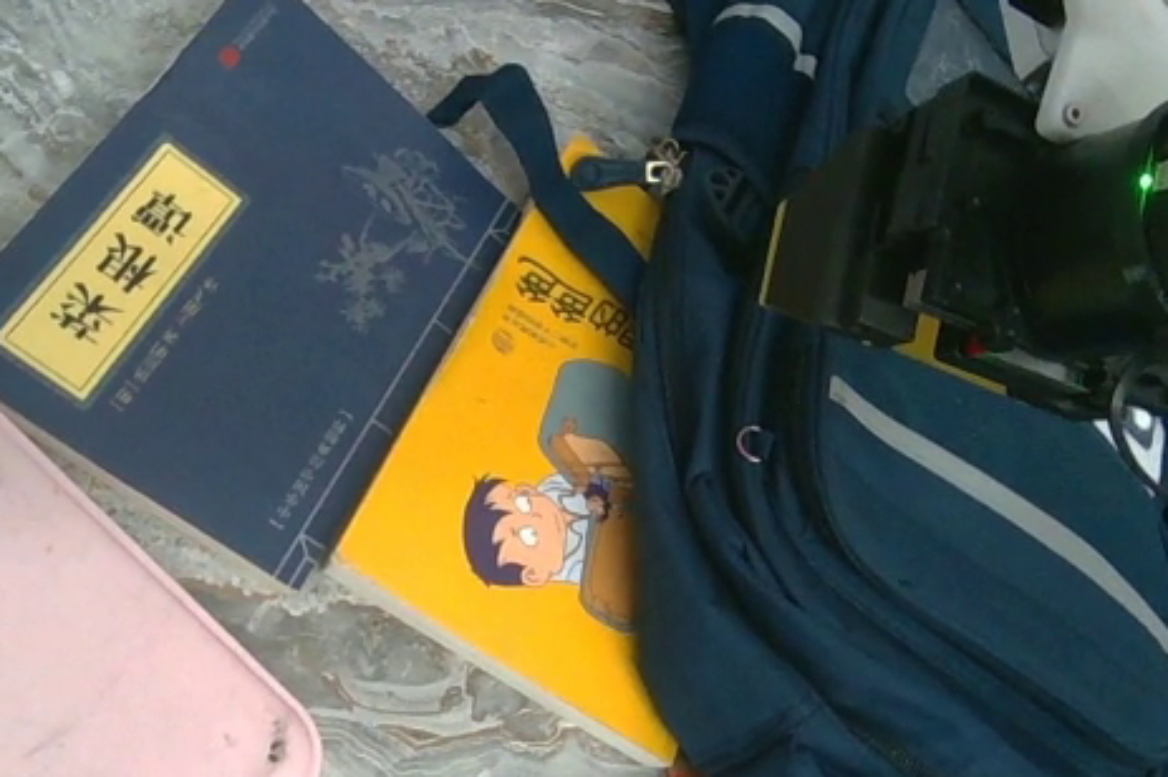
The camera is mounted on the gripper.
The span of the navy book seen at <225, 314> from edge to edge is 5 inches.
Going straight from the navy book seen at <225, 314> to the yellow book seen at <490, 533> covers 5 inches.
